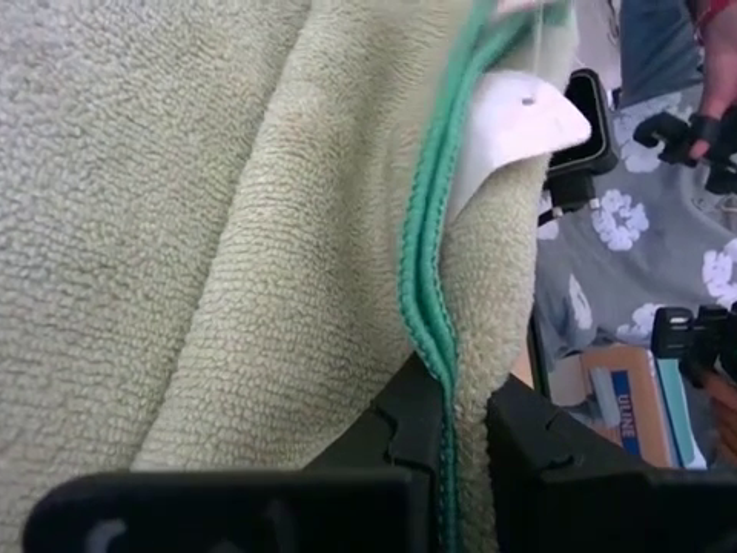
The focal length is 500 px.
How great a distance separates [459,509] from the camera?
7.9cm

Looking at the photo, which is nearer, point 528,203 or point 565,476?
point 565,476

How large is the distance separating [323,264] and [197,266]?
2.8 centimetres

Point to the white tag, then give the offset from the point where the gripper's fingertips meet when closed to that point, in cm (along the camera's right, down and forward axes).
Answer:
(522,114), offset (1.8, -5.8, 0.4)

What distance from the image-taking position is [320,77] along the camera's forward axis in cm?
12.4

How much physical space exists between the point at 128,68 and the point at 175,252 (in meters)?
0.041

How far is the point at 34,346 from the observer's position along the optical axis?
88 millimetres

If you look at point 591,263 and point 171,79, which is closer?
point 171,79

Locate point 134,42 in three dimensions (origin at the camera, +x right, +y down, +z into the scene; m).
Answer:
(-0.051, -0.051, 0.112)

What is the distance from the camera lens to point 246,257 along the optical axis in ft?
0.343

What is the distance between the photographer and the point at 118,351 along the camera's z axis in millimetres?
98

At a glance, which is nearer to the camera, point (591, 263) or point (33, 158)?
point (33, 158)

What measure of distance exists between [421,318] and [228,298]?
3.9 centimetres

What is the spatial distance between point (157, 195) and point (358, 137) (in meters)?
0.048

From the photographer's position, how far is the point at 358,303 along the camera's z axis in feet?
0.369

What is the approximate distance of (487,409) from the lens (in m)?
0.076

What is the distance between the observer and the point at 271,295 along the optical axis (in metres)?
0.102

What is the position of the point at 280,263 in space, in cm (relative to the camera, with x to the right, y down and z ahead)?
(-1.8, -0.3, 10.5)
